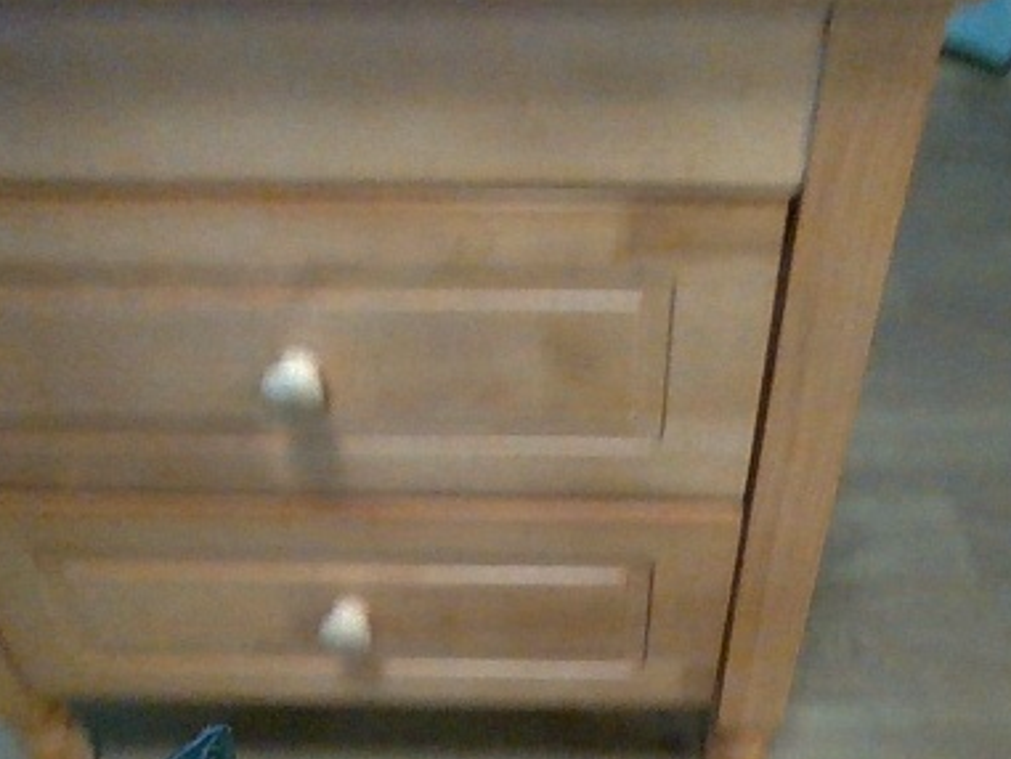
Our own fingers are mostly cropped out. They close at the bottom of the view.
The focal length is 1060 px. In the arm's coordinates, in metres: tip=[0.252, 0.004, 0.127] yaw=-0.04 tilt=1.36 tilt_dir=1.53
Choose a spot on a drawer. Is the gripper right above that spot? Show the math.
Drawer: at (293, 346)
Going straight down, the gripper lands: below the image
Error right in the image ≈ -0.117 m
Error up in the image ≈ 0.295 m
Image right, in the arm's axes = (cos(yaw), sin(yaw)) = (cos(-0.04), sin(-0.04)) = (0.999, -0.040)
Image up, in the arm's axes = (-sin(yaw), cos(yaw)) = (0.040, 0.999)
Move = error right × image right + error up × image up = -0.117 × (0.999, -0.040) + 0.295 × (0.040, 0.999) = (-0.105, 0.299) m
Target = tip + move = (0.252, 0.004) + (-0.105, 0.299) = (0.147, 0.303) m
Distance to move = √((-0.105)² + 0.299²) = 0.317 m
Lined up (within 0.02 m)? 0.317 ≥ 0.02, so no
